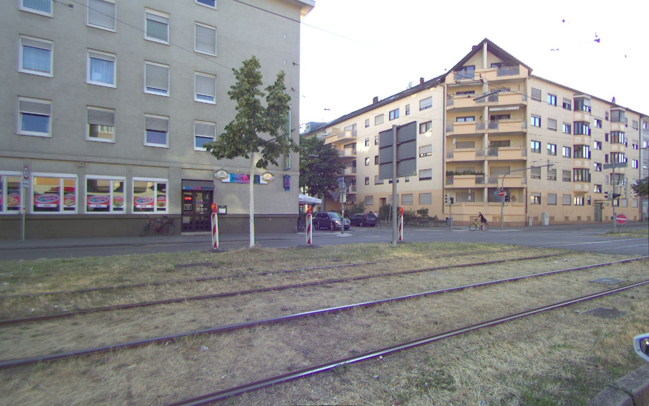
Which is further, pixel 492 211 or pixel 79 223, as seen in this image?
pixel 492 211

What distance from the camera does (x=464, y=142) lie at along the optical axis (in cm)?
3772

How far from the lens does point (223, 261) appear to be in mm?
8232

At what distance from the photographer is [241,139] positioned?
939 centimetres

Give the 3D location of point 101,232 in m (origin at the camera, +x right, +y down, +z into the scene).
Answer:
(-11.32, 1.31, 16.73)

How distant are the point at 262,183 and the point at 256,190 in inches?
24.8

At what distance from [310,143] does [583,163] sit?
35237 millimetres

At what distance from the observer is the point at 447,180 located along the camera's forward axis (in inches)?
1434

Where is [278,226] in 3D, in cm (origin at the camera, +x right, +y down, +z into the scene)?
(-320, 133, 2175)

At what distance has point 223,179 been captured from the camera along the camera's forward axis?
19.8 metres

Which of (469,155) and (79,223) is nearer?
(79,223)

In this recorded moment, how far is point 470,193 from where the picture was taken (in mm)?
37469

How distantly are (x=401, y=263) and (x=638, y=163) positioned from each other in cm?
6338

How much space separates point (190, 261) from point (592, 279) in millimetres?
8708

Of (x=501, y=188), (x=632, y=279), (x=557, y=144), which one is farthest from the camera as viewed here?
(x=557, y=144)

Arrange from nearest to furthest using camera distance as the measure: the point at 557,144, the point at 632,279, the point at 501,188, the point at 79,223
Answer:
the point at 632,279 → the point at 79,223 → the point at 501,188 → the point at 557,144

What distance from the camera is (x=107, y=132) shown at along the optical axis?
56.3ft

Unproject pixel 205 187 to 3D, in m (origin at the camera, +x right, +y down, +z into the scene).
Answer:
(-7.11, -0.98, 19.36)

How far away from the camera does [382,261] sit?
8.71 meters

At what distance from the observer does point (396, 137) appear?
39.9ft

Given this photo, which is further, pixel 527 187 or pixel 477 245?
pixel 527 187

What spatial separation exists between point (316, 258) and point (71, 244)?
1119 cm

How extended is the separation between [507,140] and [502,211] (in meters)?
7.84
